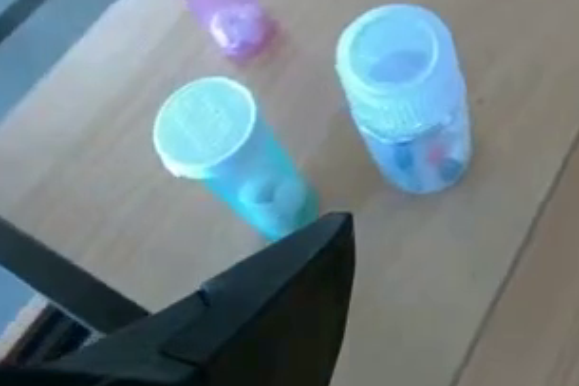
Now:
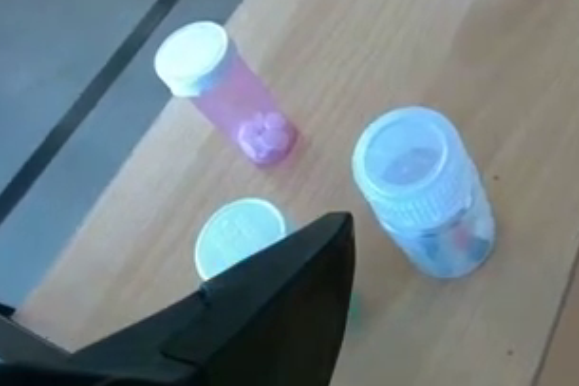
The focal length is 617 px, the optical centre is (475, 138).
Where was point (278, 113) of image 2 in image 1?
[255, 5]
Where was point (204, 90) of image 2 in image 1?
out of view
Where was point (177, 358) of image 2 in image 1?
on the gripper
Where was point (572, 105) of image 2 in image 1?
[565, 37]
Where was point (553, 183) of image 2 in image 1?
[536, 112]
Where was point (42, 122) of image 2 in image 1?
out of view
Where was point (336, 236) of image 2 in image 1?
on the gripper
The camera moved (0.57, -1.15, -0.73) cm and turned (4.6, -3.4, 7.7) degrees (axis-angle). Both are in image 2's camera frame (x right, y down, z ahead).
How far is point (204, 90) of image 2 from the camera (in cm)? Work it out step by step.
Same point in image 1: out of view, so can't triangulate
Depth by eye ≈ 20.4 cm
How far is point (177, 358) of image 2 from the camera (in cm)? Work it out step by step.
Same point in image 1: it moves with the camera, so can't triangulate
Depth by eye ≈ 5.8 cm
